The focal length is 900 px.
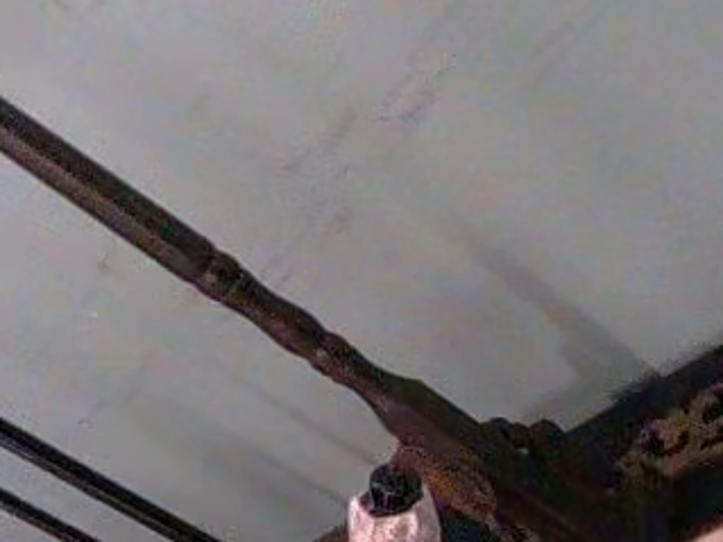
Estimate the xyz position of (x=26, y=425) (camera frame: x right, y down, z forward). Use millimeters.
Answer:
(-197, 91, 514)

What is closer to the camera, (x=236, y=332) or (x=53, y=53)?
(x=53, y=53)

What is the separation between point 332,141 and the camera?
35.6cm

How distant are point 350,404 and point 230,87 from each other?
18.2cm

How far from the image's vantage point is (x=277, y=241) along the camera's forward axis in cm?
39.3

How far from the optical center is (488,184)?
0.357m

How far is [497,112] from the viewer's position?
13.28 inches

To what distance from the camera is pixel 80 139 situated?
0.372m

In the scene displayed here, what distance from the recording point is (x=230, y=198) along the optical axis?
38.1 cm

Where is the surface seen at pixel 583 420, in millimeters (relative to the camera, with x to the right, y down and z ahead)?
(110, 74, 438)

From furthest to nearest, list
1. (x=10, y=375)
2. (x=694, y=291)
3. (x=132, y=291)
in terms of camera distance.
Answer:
(x=10, y=375) > (x=132, y=291) > (x=694, y=291)

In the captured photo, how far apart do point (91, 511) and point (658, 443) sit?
366 millimetres

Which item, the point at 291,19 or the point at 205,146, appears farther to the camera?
the point at 205,146

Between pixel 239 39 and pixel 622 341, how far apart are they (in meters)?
0.208

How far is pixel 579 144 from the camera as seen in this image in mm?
341

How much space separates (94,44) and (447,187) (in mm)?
144

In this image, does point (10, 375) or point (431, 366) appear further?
point (10, 375)

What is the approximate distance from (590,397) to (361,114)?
18.2cm

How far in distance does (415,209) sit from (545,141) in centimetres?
5.9

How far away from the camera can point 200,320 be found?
0.433 metres

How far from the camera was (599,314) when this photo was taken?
0.393 m

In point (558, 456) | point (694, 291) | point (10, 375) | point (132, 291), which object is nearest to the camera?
point (558, 456)

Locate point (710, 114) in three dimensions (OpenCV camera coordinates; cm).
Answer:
(12.3, -5.4, 32.5)
